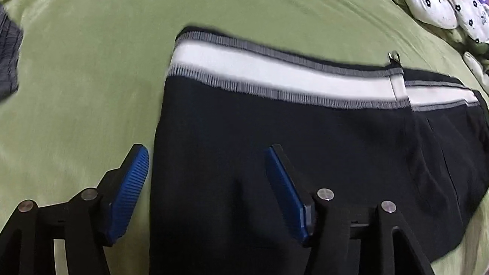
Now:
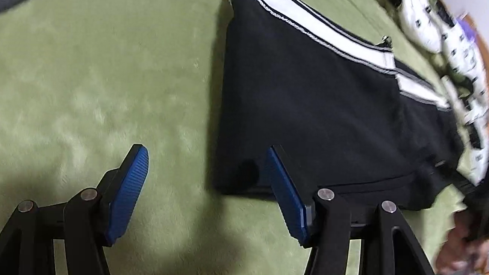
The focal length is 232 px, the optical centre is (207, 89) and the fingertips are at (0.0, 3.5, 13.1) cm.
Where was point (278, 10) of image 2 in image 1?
[232, 79]
